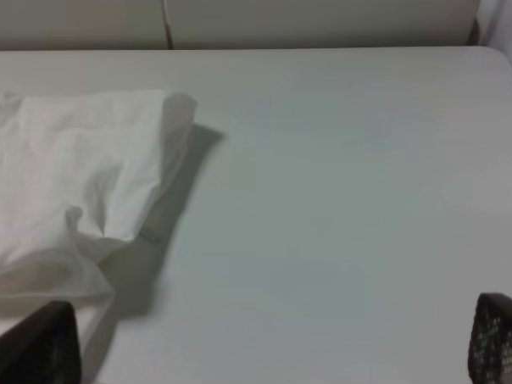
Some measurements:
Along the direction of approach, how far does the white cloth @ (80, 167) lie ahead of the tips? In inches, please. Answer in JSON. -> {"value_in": 12.8}
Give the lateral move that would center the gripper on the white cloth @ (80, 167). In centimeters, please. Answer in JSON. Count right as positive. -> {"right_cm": -15.3}
